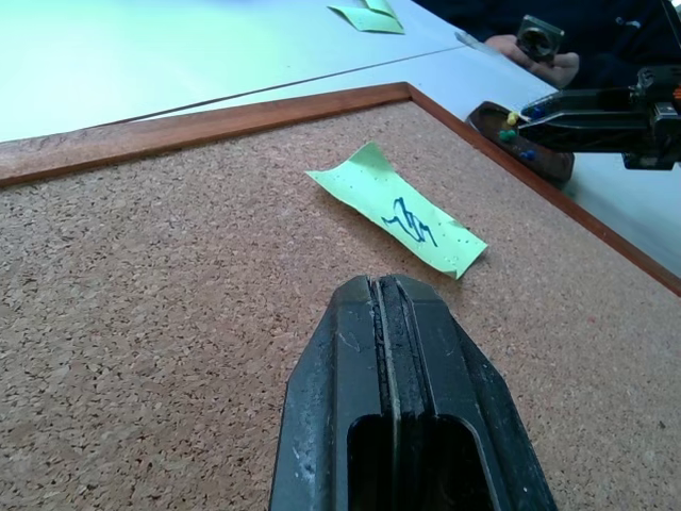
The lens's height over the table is 11.4 cm.
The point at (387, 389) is 6.2 cm above the table.
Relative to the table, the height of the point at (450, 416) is 6.6 cm.
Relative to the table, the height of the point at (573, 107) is 5.3 cm.
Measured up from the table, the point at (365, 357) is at 6.1 cm.
